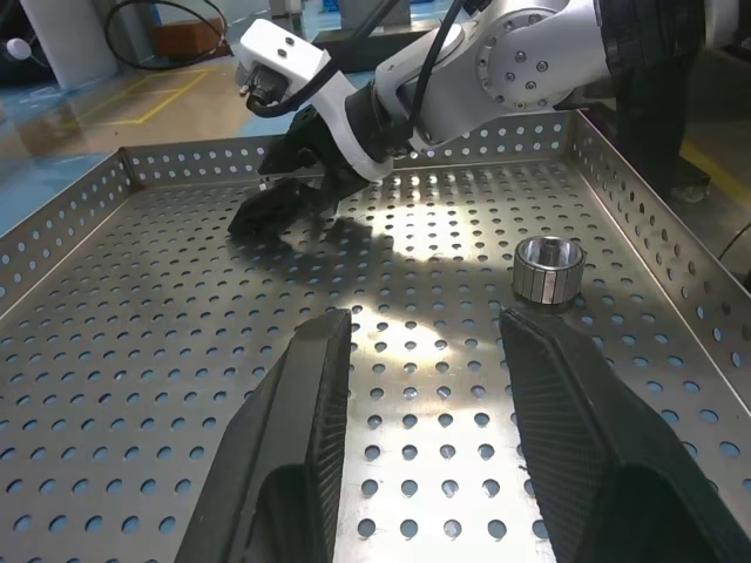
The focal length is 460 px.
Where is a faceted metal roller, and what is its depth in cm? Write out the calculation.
Location: (548, 263)
Edge pixels: (514, 267), (582, 273)
Apparent size = sqrt((582 - 514)^2 + (273 - 267)^2) = 68 px
Physical size ≈ 3.4 cm
Depth = focal length * physical size / apparent size = 460 * 3.4 / 68 = 23.0 cm
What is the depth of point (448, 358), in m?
0.221
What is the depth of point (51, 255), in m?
0.329
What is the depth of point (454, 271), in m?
0.278
